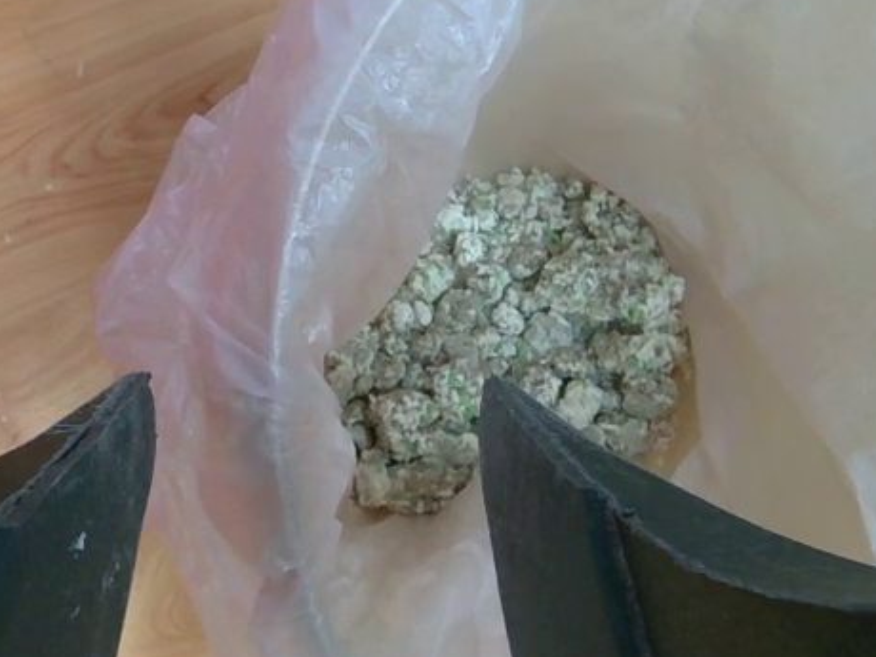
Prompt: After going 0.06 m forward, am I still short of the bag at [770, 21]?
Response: Yes.

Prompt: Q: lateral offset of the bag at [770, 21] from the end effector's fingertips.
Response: 0.130 m right, more or less.

